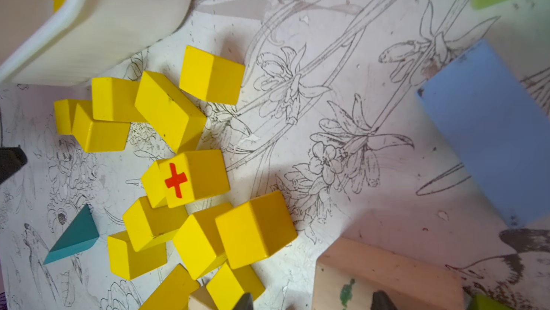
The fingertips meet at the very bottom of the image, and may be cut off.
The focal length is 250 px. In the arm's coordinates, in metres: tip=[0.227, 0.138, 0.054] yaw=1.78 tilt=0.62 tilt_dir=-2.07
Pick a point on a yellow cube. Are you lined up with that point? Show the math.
Yellow cube: pixel (257, 230)
Going straight down, the gripper lands at: (334, 284)
Offset right in the picture: about -0.044 m
Offset up in the picture: about 0.016 m
Picture right, in the arm's axes = (cos(yaw), sin(yaw)) = (cos(1.78), sin(1.78)) = (-0.208, 0.978)
Picture up, in the arm's axes = (-sin(yaw), cos(yaw)) = (-0.978, -0.208)
Move = offset right * picture right + offset up * picture up = -0.044 * (-0.208, 0.978) + 0.016 * (-0.978, -0.208) = (-0.006, -0.046) m
Target = tip + move = (0.227, 0.138) + (-0.006, -0.046) = (0.221, 0.092) m
Distance to move = sqrt((-0.006)^2 + (-0.046)^2) = 0.046 m
Lined up (within 0.02 m)? 0.046 >= 0.02, so no
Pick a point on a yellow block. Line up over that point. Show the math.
Yellow block: pixel (163, 104)
Going straight down, the gripper lands at: (334, 284)
Offset right in the picture: about -0.139 m
Offset up in the picture: about 0.084 m
Picture right, in the arm's axes = (cos(yaw), sin(yaw)) = (cos(1.78), sin(1.78)) = (-0.208, 0.978)
Picture up, in the arm's axes = (-sin(yaw), cos(yaw)) = (-0.978, -0.208)
Move = offset right * picture right + offset up * picture up = -0.139 * (-0.208, 0.978) + 0.084 * (-0.978, -0.208) = (-0.053, -0.153) m
Target = tip + move = (0.227, 0.138) + (-0.053, -0.153) = (0.174, -0.015) m
Distance to move = sqrt((-0.053)^2 + (-0.153)^2) = 0.162 m
Lined up to begin with (within 0.02 m)? 0.162 >= 0.02, so no
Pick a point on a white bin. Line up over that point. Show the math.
White bin: pixel (126, 6)
Going straight down, the gripper lands at: (334, 284)
Offset right in the picture: about -0.125 m
Offset up in the picture: about 0.132 m
Picture right, in the arm's axes = (cos(yaw), sin(yaw)) = (cos(1.78), sin(1.78)) = (-0.208, 0.978)
Picture up, in the arm's axes = (-sin(yaw), cos(yaw)) = (-0.978, -0.208)
Move = offset right * picture right + offset up * picture up = -0.125 * (-0.208, 0.978) + 0.132 * (-0.978, -0.208) = (-0.103, -0.150) m
Target = tip + move = (0.227, 0.138) + (-0.103, -0.150) = (0.124, -0.012) m
Distance to move = sqrt((-0.103)^2 + (-0.150)^2) = 0.182 m
Lined up to begin with (within 0.02 m)? 0.182 >= 0.02, so no
